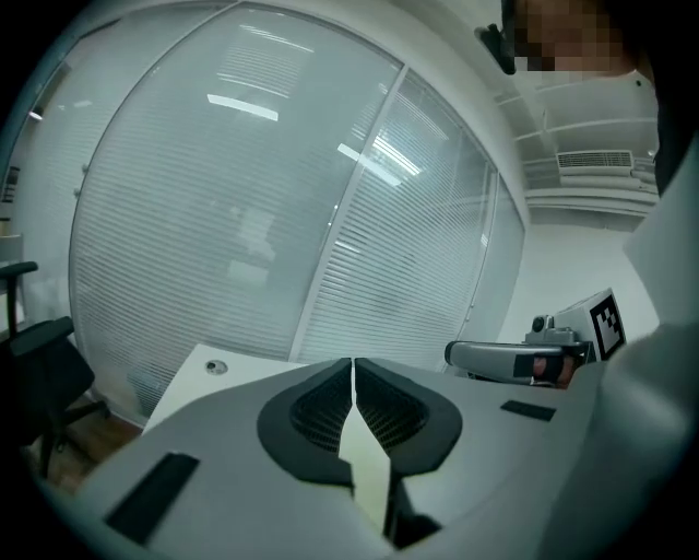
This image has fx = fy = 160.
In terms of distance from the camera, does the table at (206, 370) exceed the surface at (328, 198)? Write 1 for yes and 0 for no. 0
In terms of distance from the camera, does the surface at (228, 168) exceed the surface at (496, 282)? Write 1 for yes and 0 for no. 0
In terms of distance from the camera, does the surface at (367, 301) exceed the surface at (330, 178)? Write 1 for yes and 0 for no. 1
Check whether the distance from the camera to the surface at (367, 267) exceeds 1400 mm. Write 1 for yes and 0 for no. 0
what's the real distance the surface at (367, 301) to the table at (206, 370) Roughly 593 mm
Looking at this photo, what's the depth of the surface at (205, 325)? Roughly 432 mm
